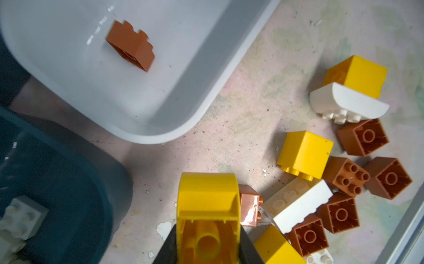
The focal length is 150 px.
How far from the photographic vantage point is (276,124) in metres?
0.176

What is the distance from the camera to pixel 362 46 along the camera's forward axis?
17.9cm

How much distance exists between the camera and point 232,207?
0.072 meters

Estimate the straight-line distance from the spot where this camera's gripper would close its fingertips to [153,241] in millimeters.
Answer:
115

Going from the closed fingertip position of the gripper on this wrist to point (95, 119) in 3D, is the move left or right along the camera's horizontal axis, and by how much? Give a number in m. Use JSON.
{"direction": "left", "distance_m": 0.076}

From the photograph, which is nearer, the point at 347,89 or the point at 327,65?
the point at 347,89

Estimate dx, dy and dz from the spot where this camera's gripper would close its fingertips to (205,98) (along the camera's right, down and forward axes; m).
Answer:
(0.000, -0.081, 0.014)

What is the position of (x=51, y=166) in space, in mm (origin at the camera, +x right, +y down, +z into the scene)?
(-170, 23, 163)

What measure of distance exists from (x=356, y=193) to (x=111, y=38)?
284 millimetres

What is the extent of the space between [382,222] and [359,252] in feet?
0.148

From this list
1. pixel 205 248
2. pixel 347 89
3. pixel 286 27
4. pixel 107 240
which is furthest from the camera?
pixel 286 27

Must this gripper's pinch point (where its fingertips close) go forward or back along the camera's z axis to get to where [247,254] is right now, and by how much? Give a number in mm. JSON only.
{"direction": "back", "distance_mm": 28}

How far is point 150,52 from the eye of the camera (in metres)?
0.149

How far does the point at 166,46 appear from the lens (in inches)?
6.51

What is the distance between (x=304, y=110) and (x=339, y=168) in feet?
0.228

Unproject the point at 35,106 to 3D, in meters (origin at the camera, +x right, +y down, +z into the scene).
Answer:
(-0.184, -0.038, 0.160)

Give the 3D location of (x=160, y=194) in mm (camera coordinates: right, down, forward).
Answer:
(-54, 55, 172)

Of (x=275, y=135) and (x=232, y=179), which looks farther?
(x=275, y=135)

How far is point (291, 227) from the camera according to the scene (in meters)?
0.150

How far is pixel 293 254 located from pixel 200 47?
0.745ft

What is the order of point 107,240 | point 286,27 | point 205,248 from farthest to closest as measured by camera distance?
1. point 286,27
2. point 107,240
3. point 205,248

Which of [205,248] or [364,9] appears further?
[364,9]

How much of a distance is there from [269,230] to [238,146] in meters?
0.098

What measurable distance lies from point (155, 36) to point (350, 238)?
0.326 meters

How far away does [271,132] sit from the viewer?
0.177 meters

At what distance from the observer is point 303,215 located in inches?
5.91

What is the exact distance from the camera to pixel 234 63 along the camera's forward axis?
0.108 metres
